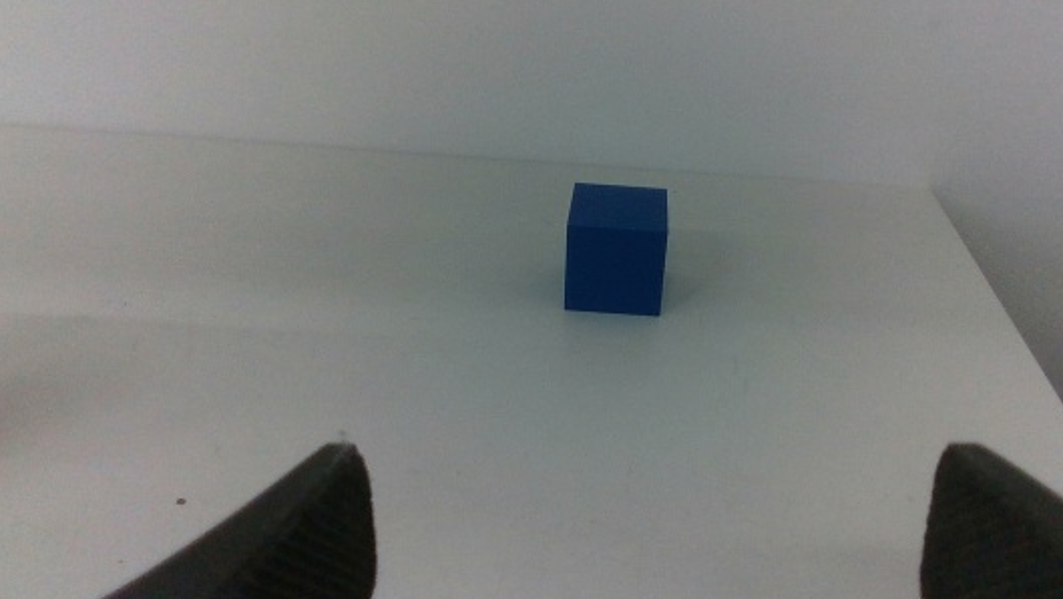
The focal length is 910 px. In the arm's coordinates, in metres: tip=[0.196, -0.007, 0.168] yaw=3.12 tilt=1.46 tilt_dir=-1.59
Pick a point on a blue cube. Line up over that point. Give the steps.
Blue cube: pixel (617, 220)
Spot straight below the gripper: below the image
Offset right in the image ≈ 0.005 m
Offset up in the image ≈ 0.330 m
Image right, in the arm's axes = (cos(yaw), sin(yaw)) = (cos(3.12), sin(3.12)) = (-1.000, 0.022)
Image up, in the arm's axes = (-sin(yaw), cos(yaw)) = (-0.022, -1.000)
Move = offset right × image right + offset up × image up = 0.005 × (-1.000, 0.022) + 0.330 × (-0.022, -1.000) = (-0.012, -0.330) m
Goal = tip + move = (0.196, -0.007) + (-0.012, -0.330) = (0.184, -0.337) m
Length of the move = √((-0.012)² + (-0.330)²) = 0.330 m
Already lined up (within 0.02 m)? 0.330 ≥ 0.02, so no
